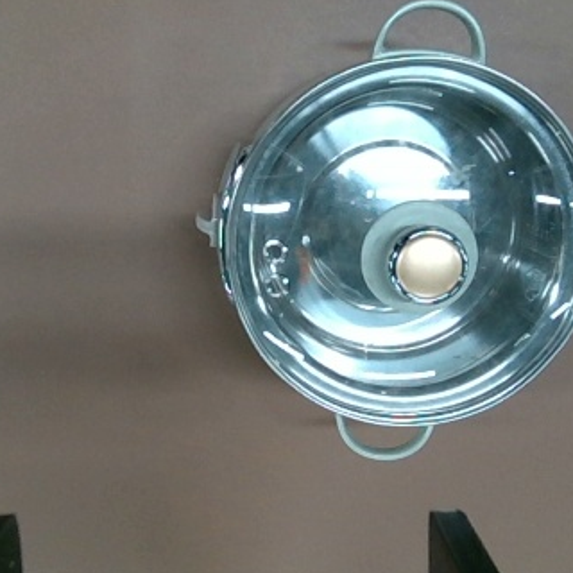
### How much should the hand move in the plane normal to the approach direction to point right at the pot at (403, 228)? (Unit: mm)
Right 90 mm and up 57 mm

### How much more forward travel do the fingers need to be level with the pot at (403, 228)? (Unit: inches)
9.6 in

